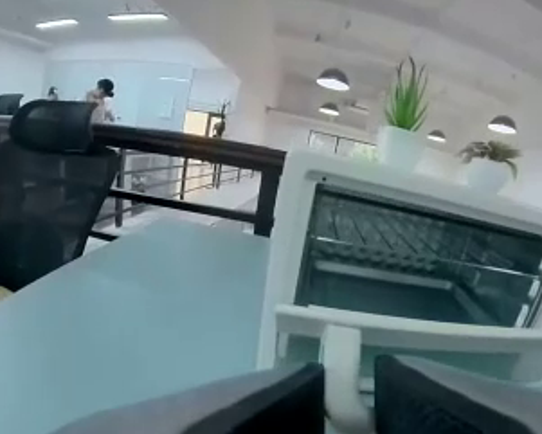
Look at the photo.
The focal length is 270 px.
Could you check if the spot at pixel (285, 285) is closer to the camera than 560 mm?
yes

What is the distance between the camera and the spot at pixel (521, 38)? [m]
~2.355 m

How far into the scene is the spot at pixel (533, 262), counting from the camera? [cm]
~24.7 cm

